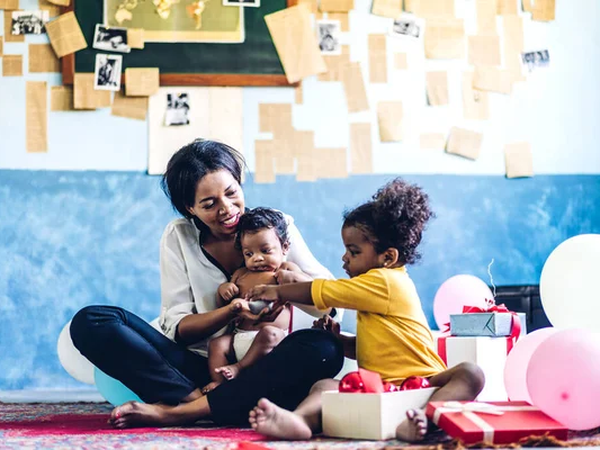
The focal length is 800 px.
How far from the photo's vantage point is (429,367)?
165 centimetres

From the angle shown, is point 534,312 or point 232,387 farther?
point 534,312

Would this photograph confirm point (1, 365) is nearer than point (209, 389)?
No

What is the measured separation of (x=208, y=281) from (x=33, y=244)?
123 centimetres

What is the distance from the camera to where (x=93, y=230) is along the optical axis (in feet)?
9.58

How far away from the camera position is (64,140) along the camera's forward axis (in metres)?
2.92

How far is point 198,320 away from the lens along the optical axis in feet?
5.93

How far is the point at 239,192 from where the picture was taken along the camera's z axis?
1.92m

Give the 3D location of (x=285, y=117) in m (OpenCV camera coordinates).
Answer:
(-0.05, -0.40, 2.99)

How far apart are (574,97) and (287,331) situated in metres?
1.84

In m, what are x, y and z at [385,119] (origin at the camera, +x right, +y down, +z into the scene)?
(0.33, -0.40, 3.03)

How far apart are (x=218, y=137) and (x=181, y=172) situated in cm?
106

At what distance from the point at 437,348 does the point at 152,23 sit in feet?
5.39

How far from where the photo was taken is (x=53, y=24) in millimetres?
2910

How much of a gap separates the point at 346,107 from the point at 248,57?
1.35 feet

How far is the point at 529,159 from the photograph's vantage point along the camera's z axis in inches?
121

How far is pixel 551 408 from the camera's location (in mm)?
1480

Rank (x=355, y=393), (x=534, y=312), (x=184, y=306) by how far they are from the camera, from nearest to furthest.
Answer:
(x=355, y=393) → (x=184, y=306) → (x=534, y=312)

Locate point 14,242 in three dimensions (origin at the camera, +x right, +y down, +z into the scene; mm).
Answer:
(-1041, 64, 2896)

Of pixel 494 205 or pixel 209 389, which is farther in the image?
pixel 494 205

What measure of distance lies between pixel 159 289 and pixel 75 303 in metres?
0.30

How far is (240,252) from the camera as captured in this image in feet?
6.38

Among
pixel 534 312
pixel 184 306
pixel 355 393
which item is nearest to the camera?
pixel 355 393
